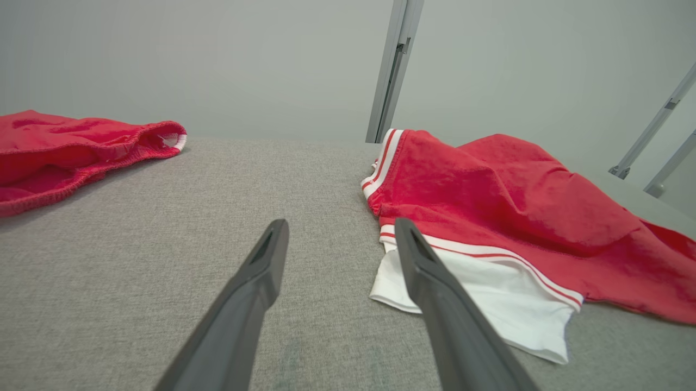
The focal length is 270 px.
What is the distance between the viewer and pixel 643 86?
806mm

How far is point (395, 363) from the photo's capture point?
157 mm

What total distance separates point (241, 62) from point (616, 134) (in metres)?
1.24

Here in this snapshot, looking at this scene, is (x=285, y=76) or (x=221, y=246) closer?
(x=221, y=246)

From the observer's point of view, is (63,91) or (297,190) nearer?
(297,190)

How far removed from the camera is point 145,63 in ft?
1.70

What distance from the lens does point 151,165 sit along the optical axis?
10.93 inches

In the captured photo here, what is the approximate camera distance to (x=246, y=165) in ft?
1.00

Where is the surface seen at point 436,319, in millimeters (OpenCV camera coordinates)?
(23, 29, 69)

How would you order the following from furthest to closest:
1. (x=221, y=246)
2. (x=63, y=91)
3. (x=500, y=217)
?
(x=63, y=91), (x=500, y=217), (x=221, y=246)

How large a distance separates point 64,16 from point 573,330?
0.85 m

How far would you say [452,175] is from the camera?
249 millimetres

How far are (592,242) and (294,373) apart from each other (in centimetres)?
27.1

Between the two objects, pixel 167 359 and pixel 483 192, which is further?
pixel 483 192

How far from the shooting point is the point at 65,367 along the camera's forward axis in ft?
0.41

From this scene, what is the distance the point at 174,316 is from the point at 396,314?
0.14 meters

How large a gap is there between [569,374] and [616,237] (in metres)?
0.14

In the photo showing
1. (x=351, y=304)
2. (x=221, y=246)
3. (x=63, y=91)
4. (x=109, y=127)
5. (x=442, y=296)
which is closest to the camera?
(x=442, y=296)

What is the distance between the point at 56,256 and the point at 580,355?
372 mm

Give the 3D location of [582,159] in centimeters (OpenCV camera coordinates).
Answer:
(85.9, -17.9, 95.4)

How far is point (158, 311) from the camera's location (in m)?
0.16

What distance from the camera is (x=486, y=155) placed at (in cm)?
30.5

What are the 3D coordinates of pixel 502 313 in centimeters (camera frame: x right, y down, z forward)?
(10.8, 7.4, 18.4)
